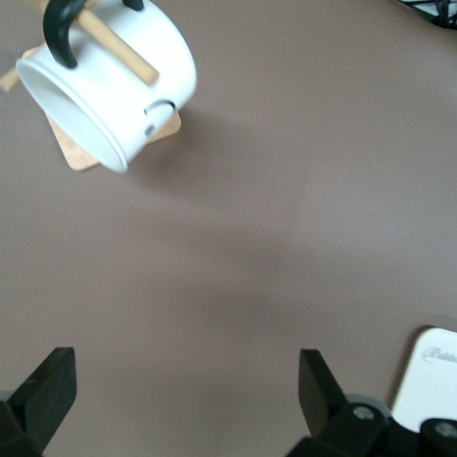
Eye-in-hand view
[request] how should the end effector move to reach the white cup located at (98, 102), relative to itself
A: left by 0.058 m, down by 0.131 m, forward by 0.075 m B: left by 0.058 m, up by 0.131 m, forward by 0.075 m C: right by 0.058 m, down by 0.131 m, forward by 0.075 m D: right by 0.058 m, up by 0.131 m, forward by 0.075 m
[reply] B
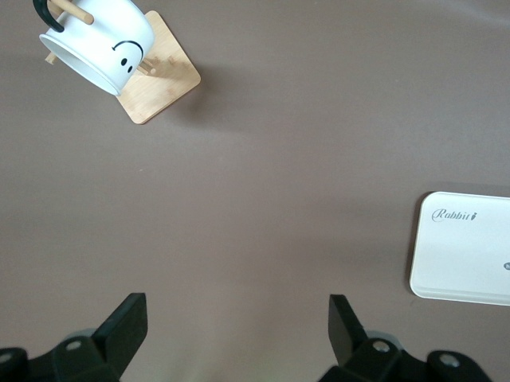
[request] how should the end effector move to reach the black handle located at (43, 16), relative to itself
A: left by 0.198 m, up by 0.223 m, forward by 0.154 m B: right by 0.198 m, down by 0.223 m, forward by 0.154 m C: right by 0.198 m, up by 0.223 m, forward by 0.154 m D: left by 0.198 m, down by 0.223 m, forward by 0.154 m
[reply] A
